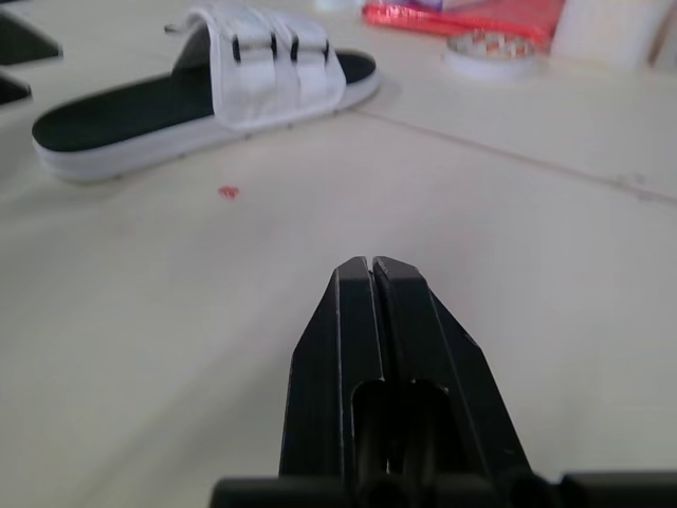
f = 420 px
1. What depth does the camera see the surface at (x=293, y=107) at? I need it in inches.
I'd estimate 12.1 in.
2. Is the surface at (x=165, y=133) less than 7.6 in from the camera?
No
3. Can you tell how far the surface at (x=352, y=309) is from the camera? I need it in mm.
Roughly 70 mm from the viewpoint.
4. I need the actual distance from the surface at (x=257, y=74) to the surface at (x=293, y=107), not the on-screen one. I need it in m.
roughly 0.038 m
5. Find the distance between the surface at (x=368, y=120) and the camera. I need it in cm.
I'd estimate 33.8 cm.
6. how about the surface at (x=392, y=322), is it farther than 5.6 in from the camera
No
